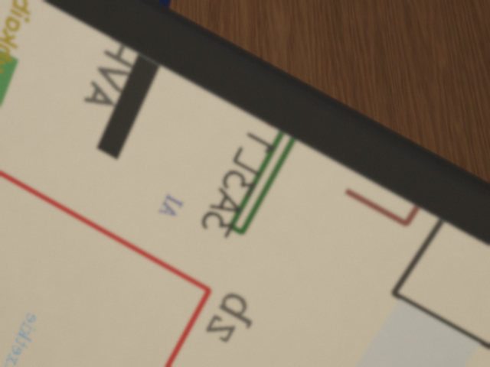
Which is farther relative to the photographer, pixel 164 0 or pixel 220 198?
pixel 164 0

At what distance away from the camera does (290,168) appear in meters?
0.160

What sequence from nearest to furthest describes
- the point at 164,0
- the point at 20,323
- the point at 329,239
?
the point at 329,239, the point at 20,323, the point at 164,0

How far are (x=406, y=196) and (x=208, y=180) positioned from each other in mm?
39

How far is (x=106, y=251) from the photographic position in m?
0.174

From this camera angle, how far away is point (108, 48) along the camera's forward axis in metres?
0.160

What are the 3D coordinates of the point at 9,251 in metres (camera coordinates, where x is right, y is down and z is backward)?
(-0.052, 0.015, -0.180)

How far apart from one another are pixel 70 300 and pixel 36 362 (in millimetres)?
19

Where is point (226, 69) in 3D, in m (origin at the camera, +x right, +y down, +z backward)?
(-0.004, -0.022, -0.157)

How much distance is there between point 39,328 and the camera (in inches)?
7.27

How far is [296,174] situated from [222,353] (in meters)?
0.044

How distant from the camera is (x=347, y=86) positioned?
1.378 ft

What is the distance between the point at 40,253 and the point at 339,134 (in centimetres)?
7.1

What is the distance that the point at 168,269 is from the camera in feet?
0.566

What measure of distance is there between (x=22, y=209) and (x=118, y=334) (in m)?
0.034

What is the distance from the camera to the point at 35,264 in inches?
7.06

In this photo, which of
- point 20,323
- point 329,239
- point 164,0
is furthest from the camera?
point 164,0

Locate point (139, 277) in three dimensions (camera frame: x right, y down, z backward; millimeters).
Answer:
(-22, 20, -175)

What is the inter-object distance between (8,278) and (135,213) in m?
0.036

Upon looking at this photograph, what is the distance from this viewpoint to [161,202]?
0.551 feet

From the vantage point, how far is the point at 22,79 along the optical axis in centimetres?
16.6

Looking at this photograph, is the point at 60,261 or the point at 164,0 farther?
the point at 164,0
